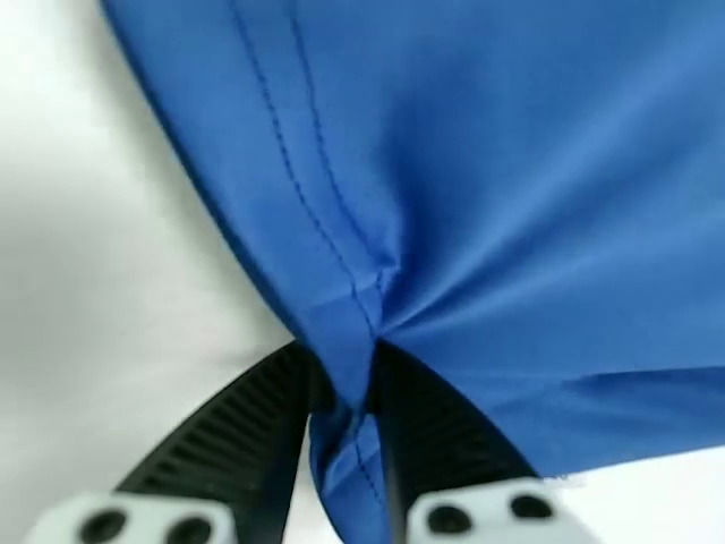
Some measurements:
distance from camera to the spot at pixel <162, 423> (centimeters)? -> That's 12.4 centimeters.
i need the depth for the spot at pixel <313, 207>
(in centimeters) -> It's 11.1 centimeters away.
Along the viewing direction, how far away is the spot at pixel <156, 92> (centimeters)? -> 9.5 centimeters.
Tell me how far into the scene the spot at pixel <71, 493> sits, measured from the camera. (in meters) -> Approximately 0.130 meters.
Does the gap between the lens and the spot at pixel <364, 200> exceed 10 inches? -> Nope
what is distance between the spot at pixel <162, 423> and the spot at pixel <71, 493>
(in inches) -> They're about 1.3 inches apart.
